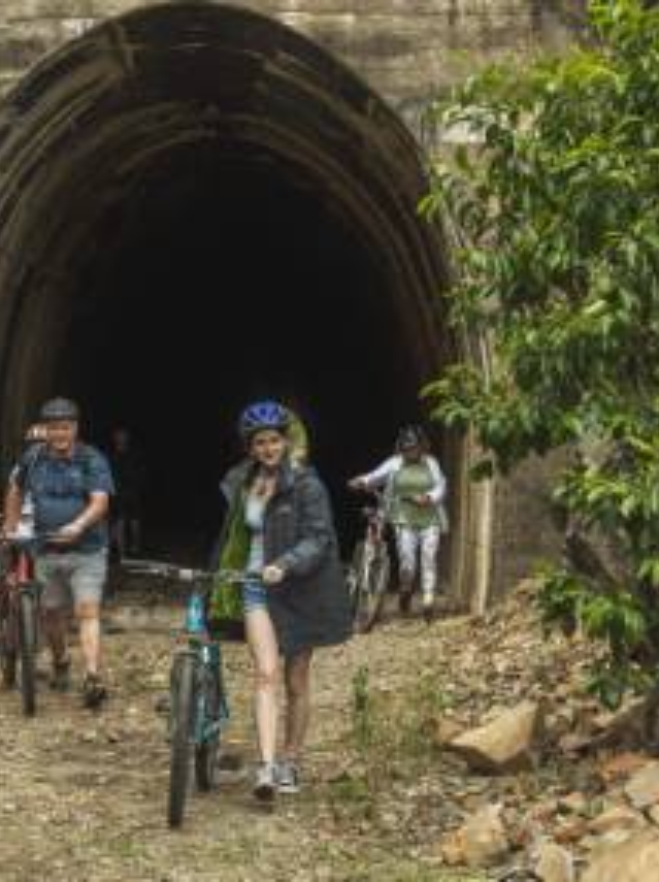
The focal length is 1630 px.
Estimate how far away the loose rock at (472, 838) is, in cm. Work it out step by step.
Edge pixels: (442, 846), (511, 846)
Actual span: about 29.1 cm
Apparent span = 511 - 442 = 69 px
Depth = focal length * actual span / apparent span = 1630 * 29.1 / 69 = 687.4 cm
